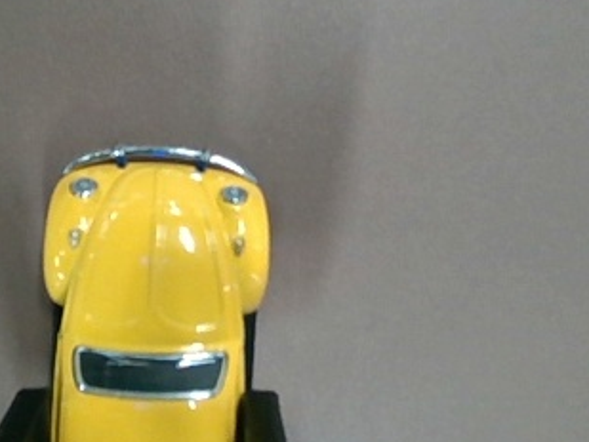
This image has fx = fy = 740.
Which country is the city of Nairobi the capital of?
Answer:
Nairobi is the capital of Kenya.
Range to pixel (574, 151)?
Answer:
17.6 cm
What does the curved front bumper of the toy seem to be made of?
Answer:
Shiny chrome-like metal or plastic
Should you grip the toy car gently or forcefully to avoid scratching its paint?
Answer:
Gently
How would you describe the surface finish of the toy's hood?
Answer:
Smooth and glossy
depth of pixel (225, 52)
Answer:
15.7 cm
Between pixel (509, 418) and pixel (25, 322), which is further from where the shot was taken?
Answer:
pixel (509, 418)
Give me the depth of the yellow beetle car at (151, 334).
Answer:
13.6 cm
